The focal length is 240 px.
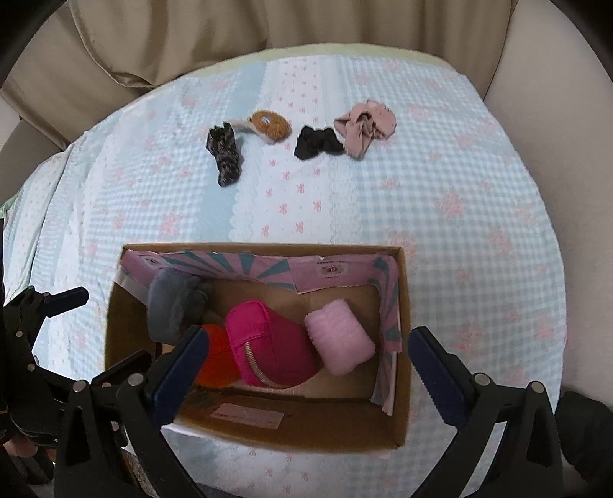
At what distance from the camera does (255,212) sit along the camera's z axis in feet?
1.04

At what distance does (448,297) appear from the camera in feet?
0.82

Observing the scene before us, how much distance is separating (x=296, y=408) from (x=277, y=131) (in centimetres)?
38.4

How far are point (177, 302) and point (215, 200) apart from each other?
18.1cm

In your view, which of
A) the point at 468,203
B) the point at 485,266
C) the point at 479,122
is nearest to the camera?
the point at 485,266

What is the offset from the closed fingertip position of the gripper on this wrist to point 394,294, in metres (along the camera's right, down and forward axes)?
(0.072, -0.009, 0.055)

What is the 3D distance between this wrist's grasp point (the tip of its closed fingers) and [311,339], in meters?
0.10

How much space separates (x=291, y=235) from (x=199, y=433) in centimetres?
24.8

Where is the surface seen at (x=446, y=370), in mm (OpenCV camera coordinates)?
(51, 40, 68)

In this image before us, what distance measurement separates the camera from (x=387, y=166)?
12.48 inches

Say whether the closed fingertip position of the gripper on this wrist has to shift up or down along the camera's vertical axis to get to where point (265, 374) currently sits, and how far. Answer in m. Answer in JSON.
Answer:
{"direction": "down", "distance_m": 0.042}

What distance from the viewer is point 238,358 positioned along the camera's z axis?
5.93 inches

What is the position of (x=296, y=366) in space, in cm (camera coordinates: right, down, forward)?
(-0.8, 8.8, 18.2)

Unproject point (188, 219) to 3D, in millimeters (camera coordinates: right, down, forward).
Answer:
(-185, -66, 331)

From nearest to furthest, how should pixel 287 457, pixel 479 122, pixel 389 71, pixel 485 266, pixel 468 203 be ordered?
pixel 287 457, pixel 485 266, pixel 468 203, pixel 479 122, pixel 389 71

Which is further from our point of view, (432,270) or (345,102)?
(345,102)

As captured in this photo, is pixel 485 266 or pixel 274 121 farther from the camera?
pixel 274 121

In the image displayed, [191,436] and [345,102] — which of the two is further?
[345,102]

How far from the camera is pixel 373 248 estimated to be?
0.19m

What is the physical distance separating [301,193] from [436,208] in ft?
0.63

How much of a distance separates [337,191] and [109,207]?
491mm

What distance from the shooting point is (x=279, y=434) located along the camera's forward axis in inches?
5.94

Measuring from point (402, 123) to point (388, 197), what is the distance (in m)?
0.18

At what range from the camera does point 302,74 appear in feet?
1.38

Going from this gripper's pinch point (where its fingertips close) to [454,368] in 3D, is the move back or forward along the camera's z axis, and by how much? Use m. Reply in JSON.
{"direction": "back", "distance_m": 0.062}

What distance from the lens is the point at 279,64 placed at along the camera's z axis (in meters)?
0.45

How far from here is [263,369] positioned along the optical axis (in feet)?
0.48
